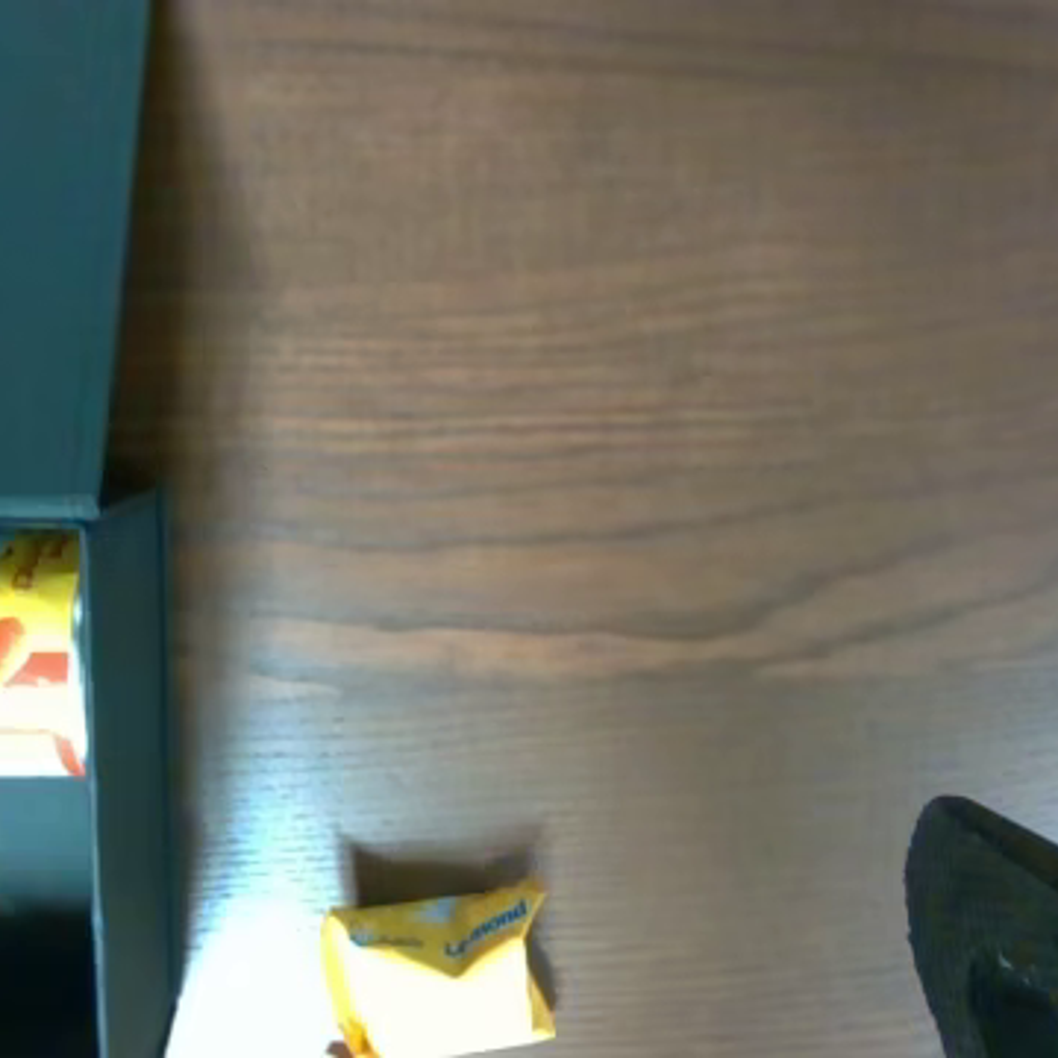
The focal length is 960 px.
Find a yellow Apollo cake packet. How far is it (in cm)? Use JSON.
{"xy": [433, 988], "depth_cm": 29.5}
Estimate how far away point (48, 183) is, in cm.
24.0
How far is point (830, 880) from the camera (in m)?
0.33
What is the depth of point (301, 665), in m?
0.31
